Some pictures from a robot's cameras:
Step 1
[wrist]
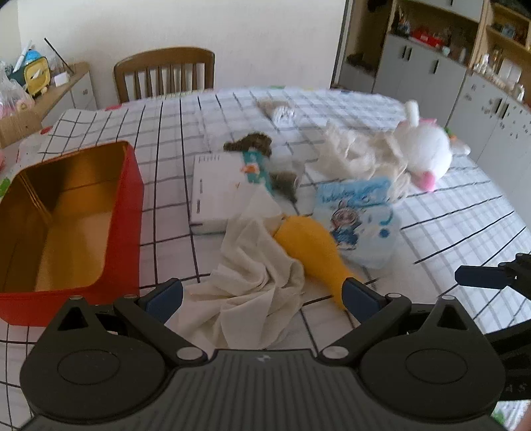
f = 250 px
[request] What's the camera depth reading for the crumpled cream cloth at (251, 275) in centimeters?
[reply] 19.6
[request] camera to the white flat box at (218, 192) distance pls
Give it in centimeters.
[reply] 24.6
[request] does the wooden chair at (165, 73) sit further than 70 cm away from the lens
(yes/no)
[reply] yes
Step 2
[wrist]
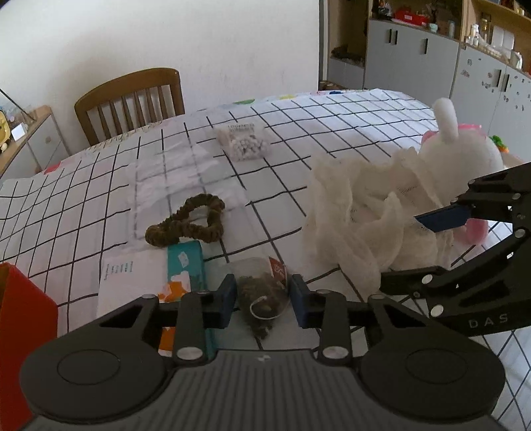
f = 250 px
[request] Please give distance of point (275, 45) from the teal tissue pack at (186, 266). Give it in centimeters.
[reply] 113.8
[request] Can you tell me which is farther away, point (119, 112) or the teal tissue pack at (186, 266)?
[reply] point (119, 112)
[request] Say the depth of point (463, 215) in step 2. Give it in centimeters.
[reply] 14.0
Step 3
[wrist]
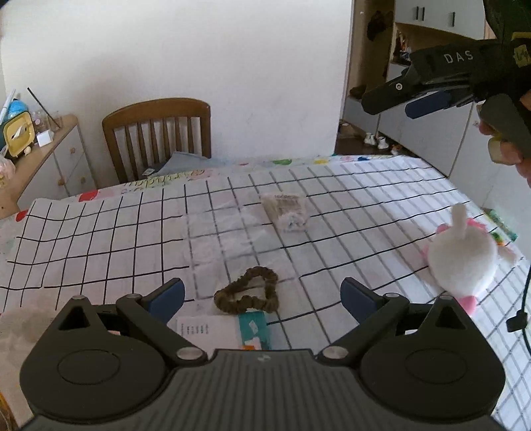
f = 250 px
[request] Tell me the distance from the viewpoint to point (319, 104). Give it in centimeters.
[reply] 113.5
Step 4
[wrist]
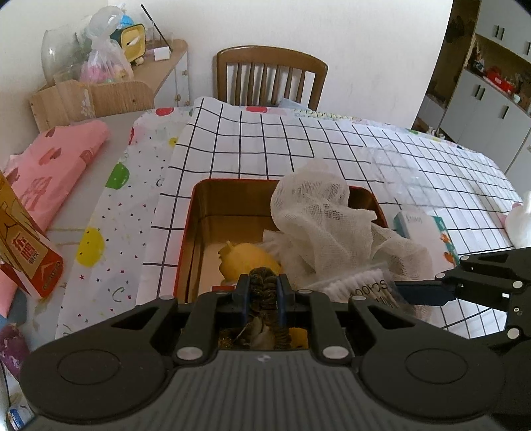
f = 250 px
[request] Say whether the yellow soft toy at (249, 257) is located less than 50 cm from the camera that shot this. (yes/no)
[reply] yes
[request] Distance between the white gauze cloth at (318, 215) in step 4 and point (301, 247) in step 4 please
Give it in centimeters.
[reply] 2.8
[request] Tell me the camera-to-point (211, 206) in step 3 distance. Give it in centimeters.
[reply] 36.4
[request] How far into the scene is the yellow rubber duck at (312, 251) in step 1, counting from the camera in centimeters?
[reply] 20.1
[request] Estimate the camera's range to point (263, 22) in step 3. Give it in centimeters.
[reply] 78.6
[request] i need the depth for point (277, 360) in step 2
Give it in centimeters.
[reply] 5.7
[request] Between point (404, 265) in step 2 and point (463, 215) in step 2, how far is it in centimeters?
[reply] 6.2
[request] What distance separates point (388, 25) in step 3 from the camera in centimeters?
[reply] 185.7
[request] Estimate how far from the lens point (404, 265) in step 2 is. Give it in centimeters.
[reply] 15.9
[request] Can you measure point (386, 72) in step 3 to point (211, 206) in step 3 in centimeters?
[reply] 260.2
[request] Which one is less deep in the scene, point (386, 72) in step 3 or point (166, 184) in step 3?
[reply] point (166, 184) in step 3
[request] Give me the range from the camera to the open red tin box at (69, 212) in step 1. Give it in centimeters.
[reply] 24.7
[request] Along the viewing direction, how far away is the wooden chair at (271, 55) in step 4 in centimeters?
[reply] 83.4
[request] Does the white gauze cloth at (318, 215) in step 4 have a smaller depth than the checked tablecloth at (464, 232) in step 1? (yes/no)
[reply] yes
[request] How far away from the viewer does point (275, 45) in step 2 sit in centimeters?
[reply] 92.9
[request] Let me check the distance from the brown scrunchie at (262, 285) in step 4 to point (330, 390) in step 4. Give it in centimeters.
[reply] 9.3
